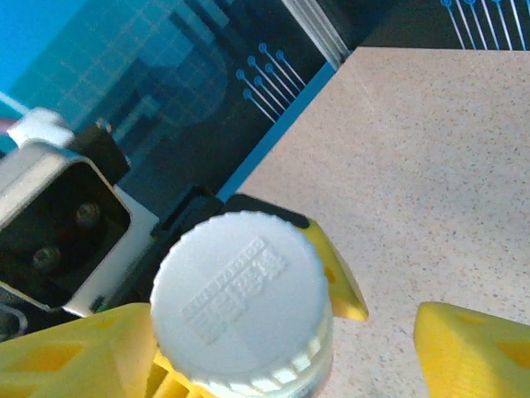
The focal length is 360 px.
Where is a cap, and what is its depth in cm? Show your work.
Position in the image: (242, 316)
Edges: (152, 314), (329, 302)
Size in the image = sqrt((329 - 152)^2 + (314 - 302)^2) = 177 px
Physical size ≈ 4.0 cm
Depth = focal length * physical size / size in the image = 360 * 4.0 / 177 = 8.1 cm
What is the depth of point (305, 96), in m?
0.807
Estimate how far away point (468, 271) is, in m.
0.364
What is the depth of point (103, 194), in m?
0.123
